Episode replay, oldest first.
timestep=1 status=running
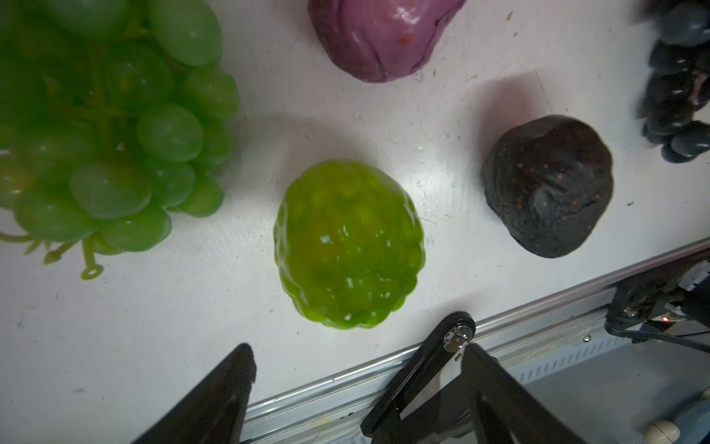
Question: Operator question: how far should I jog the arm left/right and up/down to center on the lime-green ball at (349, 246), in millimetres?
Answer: left 2 millimetres / up 36 millimetres

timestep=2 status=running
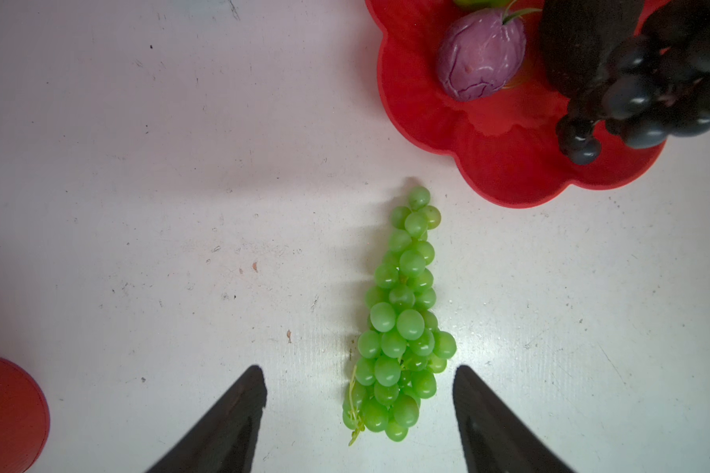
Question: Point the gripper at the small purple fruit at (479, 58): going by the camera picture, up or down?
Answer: up

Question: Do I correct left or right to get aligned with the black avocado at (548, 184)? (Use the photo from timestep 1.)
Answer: right

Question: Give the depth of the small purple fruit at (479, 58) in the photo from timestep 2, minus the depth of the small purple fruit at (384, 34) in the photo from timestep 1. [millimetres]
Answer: 97 millimetres

